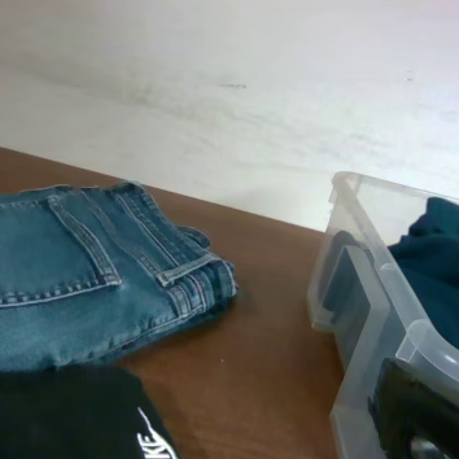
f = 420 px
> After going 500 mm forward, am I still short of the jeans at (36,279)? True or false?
false
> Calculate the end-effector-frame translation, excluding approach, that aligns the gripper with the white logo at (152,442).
left 12 mm / down 132 mm
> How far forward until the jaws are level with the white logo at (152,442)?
about 86 mm
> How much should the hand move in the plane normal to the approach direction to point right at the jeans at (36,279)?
left 102 mm / down 95 mm
